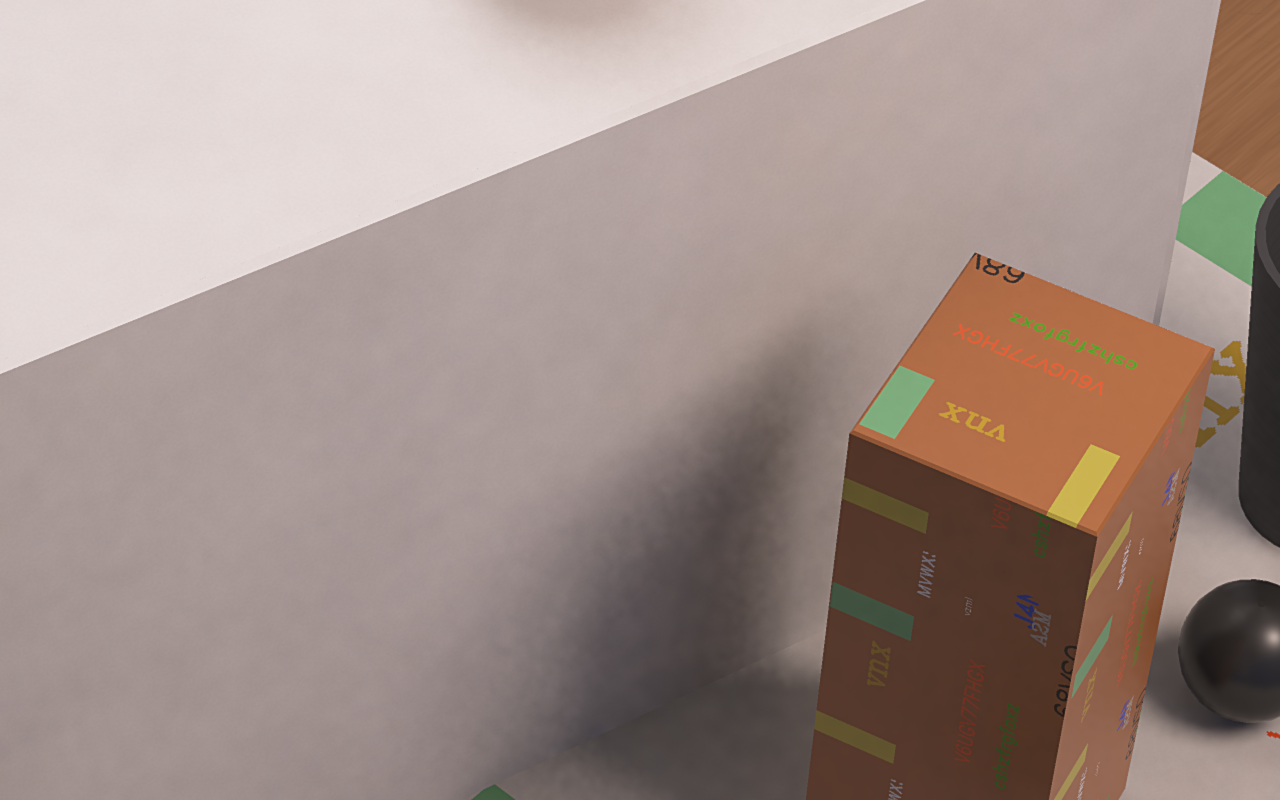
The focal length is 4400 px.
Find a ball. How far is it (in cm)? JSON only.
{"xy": [1234, 650], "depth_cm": 129.0}
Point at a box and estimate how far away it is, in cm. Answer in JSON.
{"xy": [1005, 549], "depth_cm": 113.4}
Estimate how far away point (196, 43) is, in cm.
113.1
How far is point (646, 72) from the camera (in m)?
1.132
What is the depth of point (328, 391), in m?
1.124
